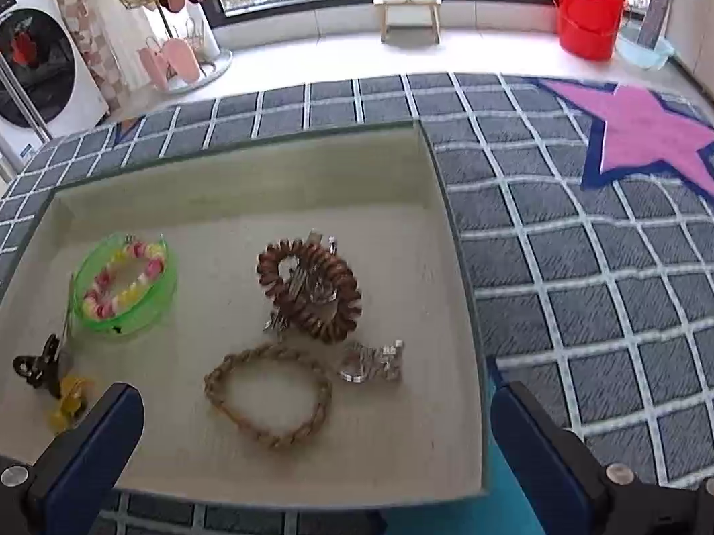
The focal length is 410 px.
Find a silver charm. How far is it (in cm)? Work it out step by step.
Location: (361, 364)
Opposite edges: (340, 364), (402, 360)
Size in pixels = sqrt((402 - 340)**2 + (364 - 360)**2) = 62 px
Real size ~ 2.9 cm
Distance = focal length * real size / size in pixels = 410 * 2.9 / 62 = 19.2 cm
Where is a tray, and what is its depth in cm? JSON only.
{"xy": [406, 443], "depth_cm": 16.4}
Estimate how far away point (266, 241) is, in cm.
24.5
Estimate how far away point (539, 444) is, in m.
0.075
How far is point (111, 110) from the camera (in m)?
1.692
